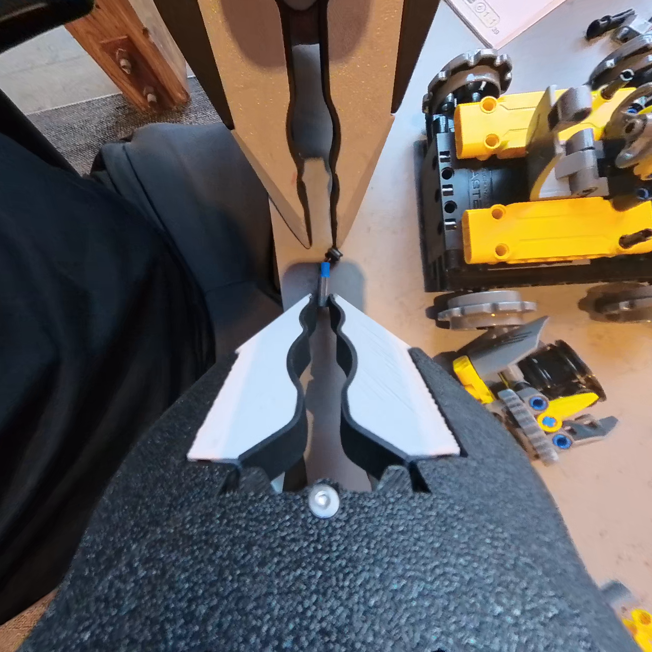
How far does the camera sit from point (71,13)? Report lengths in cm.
about 22.4cm
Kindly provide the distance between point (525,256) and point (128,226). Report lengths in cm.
about 26.6cm
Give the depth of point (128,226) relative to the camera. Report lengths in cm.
about 21.8cm
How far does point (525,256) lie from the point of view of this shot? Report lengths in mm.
about 113mm
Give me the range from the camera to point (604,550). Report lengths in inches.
about 5.5in
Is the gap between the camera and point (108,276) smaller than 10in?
yes
